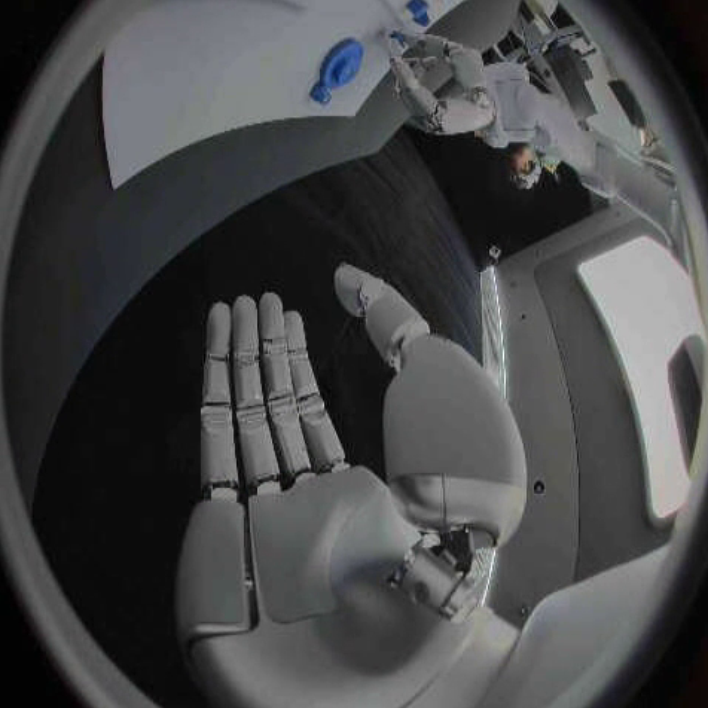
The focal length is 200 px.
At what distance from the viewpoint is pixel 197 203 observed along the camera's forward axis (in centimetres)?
16.4

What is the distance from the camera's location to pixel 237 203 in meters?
0.242

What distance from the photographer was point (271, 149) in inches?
8.17

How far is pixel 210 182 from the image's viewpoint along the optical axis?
0.526ft

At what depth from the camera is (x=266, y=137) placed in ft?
0.590

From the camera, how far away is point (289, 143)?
226mm

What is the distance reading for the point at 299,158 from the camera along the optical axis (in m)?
0.285
